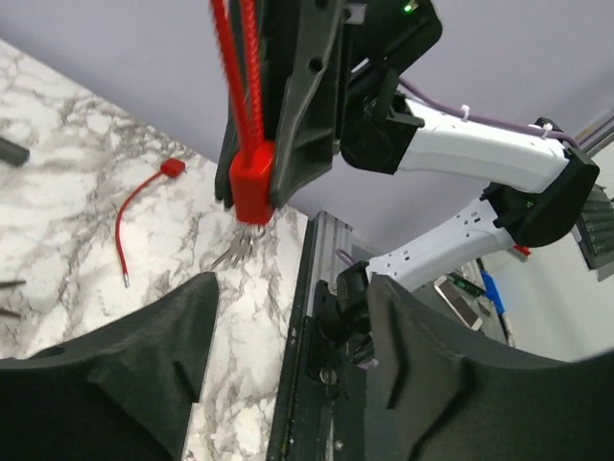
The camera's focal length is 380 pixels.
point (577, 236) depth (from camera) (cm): 66.5
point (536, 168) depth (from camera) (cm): 38.9
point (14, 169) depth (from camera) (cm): 51.7
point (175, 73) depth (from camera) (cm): 69.3
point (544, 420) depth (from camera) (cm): 4.6
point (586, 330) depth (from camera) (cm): 217.8
